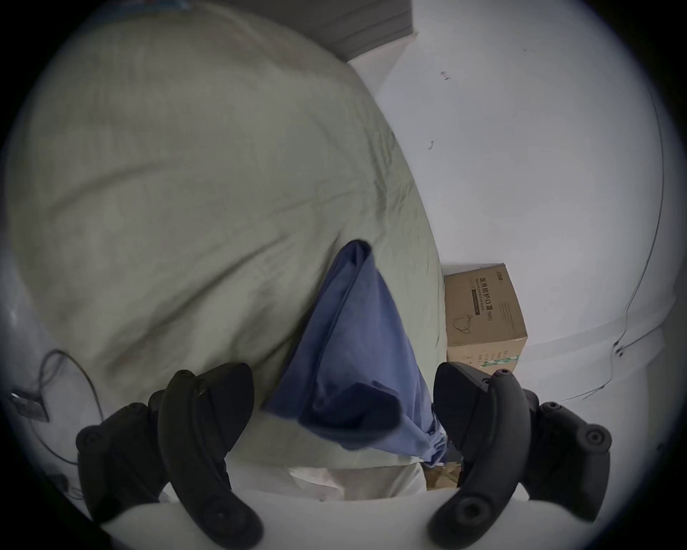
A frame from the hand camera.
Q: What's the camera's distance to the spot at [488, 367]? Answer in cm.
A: 104.4
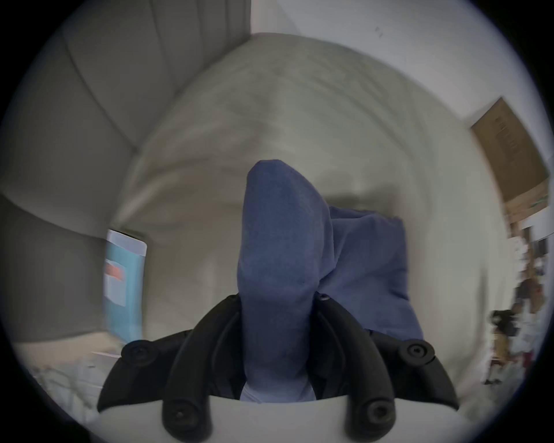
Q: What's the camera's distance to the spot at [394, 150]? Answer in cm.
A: 22.1
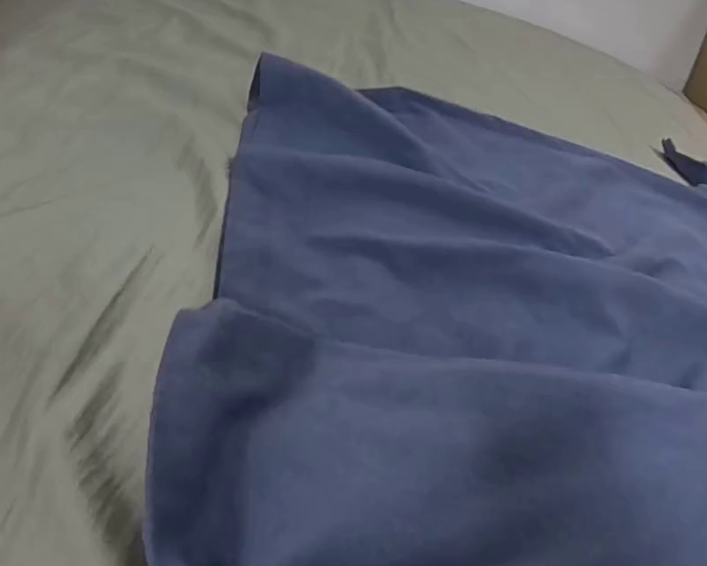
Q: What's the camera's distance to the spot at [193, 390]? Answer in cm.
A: 15.6
